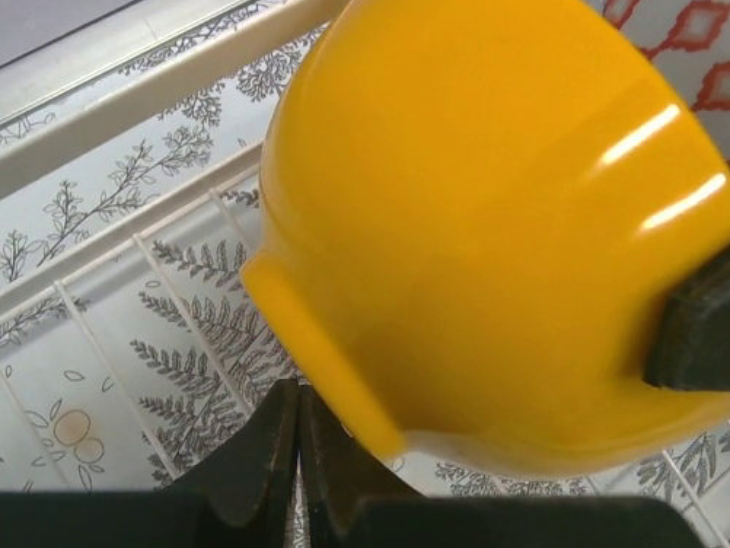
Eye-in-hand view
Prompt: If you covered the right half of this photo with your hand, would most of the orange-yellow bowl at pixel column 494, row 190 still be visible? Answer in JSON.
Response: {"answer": "no"}

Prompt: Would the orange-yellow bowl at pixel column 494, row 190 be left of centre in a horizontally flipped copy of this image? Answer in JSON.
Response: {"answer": "yes"}

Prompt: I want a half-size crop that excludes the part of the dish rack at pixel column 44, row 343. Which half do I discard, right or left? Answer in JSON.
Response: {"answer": "left"}

